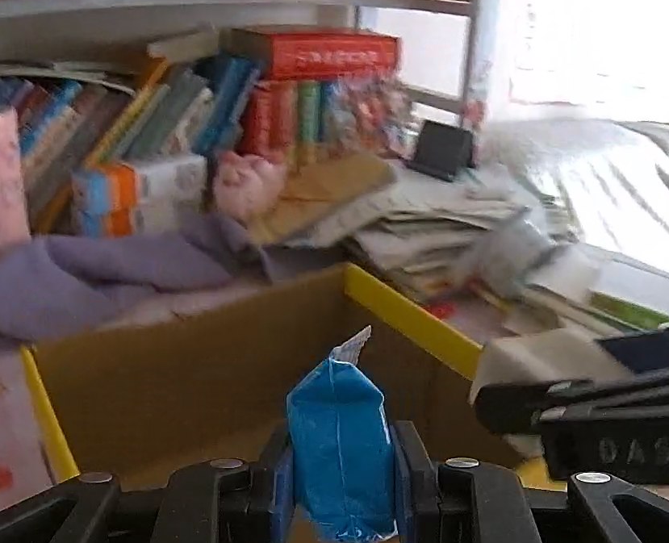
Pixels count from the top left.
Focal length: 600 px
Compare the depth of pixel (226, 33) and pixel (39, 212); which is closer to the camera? Comparing pixel (226, 33) with pixel (39, 212), the nearer to the camera is pixel (39, 212).
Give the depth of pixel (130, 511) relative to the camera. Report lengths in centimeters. From where the picture was taken, pixel (130, 511) is about 9.0 cm away.
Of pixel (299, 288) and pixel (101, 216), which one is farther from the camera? When pixel (101, 216) and pixel (299, 288) are compared by camera distance, the farther is pixel (101, 216).
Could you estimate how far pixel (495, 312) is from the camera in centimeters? The photo places pixel (495, 312) at a depth of 63.4 cm.
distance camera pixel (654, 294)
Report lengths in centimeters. The depth at pixel (654, 294) is 55.0 cm.
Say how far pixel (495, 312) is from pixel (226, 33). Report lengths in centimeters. From pixel (495, 312) to pixel (226, 33) it is 56.1 cm.
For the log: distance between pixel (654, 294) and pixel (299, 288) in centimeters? Pixel (299, 288) lies at a distance from pixel (654, 294) of about 37.1 cm.
